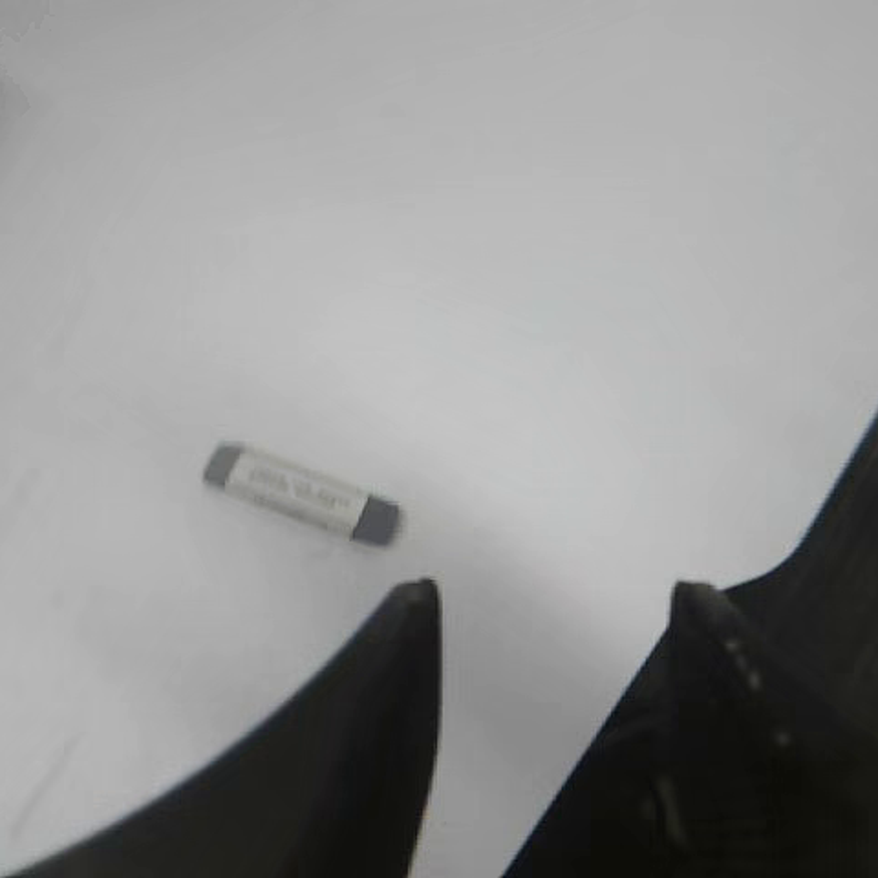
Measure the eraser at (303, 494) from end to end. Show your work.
Physical size: about 6.6 cm
Opposite edges: (209, 459), (399, 531)
Size in the image = sqrt((399 - 209)^2 + (531 - 459)^2) = 203 px
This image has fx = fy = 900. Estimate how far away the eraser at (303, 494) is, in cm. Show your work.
Distance from the camera = focal length * physical size / size in the image = 900 * 6.6 / 203 = 29.3 cm
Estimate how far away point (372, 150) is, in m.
0.359
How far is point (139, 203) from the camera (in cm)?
32.9
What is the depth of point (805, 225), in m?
0.393
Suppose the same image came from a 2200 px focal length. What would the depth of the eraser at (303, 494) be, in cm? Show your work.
Distance from the camera = focal length * physical size / size in the image = 2200 * 6.6 / 203 = 71.5 cm
